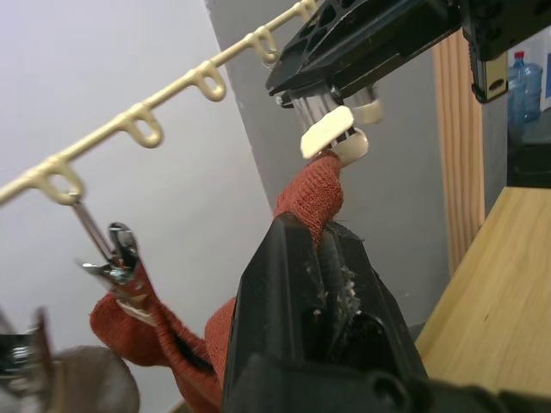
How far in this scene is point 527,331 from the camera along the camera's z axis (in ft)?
0.898

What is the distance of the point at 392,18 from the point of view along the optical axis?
10.5cm

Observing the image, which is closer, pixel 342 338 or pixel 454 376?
pixel 342 338

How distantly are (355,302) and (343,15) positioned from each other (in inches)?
3.60

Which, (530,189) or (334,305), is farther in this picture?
(530,189)

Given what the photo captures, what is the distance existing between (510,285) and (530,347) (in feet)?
0.222

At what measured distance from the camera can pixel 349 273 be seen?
69 mm

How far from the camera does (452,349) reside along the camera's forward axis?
0.291 metres

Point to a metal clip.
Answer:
[109,255]

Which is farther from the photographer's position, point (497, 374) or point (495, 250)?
point (495, 250)

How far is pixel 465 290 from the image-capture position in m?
0.339

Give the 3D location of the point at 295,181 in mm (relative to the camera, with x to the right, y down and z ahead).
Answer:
(6, -6, 94)

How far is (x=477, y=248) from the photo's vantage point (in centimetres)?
38.5

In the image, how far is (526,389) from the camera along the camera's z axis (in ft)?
0.788

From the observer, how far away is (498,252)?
35.9cm

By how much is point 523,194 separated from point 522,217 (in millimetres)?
46

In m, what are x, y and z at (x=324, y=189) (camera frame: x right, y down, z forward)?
(0.013, -0.004, 0.089)

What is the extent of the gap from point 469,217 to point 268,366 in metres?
0.536
